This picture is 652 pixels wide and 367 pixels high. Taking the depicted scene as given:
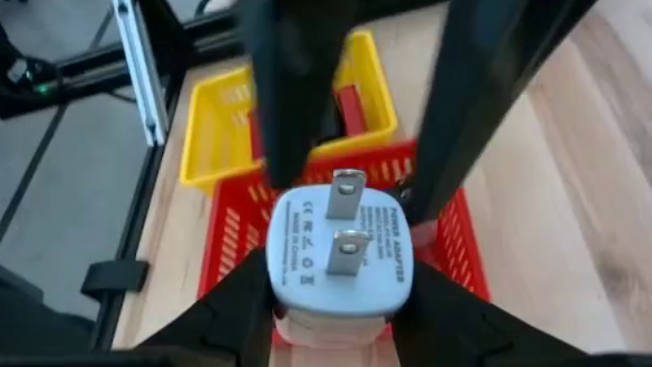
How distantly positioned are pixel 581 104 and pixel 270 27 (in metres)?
0.277

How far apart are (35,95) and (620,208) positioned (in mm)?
610

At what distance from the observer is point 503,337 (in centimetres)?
6.4

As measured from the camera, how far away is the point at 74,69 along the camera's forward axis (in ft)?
1.709

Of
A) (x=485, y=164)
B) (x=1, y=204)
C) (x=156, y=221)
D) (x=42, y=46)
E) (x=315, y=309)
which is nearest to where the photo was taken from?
(x=315, y=309)

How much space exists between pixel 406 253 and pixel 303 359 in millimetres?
194

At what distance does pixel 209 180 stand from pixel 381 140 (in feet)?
0.393

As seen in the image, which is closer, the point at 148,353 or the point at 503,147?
the point at 148,353

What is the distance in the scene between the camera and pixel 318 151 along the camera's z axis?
270 millimetres

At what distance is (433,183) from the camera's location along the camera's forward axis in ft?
0.316

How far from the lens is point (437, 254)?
0.877ft

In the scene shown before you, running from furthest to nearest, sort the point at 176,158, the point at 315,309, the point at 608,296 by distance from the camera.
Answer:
the point at 176,158 → the point at 608,296 → the point at 315,309

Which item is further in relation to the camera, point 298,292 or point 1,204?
point 1,204

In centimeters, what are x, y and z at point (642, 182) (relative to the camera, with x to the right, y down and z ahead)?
(19.0, 0.0, 26.8)

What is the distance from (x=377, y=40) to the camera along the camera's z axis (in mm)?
415

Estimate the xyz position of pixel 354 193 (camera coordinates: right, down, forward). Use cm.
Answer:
(0.6, 0.2, 8.8)

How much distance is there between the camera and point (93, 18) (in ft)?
8.482

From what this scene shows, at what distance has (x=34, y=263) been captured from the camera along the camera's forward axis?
1566mm

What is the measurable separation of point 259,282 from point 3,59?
582 millimetres

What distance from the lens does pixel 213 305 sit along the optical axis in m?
0.072

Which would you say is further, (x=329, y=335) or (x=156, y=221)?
(x=156, y=221)

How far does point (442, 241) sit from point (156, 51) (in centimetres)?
36.1

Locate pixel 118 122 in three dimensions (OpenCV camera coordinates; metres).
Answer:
(-0.997, -0.293, 1.956)
